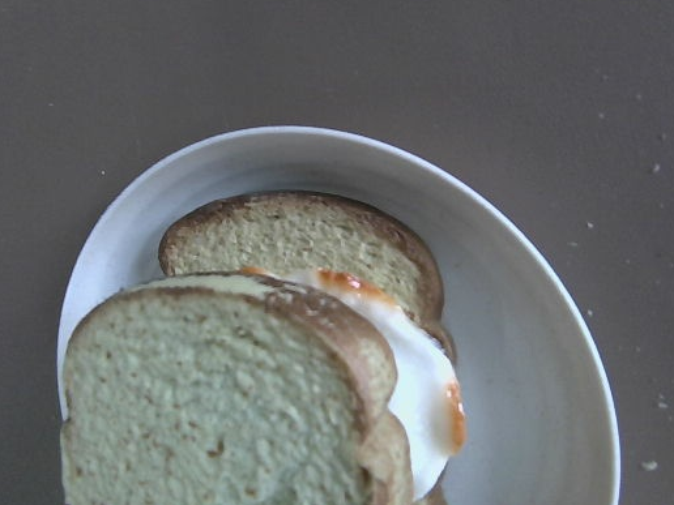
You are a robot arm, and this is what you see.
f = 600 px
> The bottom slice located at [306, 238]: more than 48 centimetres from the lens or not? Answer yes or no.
No.
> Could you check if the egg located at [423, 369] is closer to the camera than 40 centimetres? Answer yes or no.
Yes.
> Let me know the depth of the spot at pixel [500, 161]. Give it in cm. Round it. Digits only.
19
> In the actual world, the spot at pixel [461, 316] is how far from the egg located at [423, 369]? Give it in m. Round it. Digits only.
0.03
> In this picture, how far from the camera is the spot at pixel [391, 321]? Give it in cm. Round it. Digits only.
19
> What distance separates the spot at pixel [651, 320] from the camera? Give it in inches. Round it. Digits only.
7
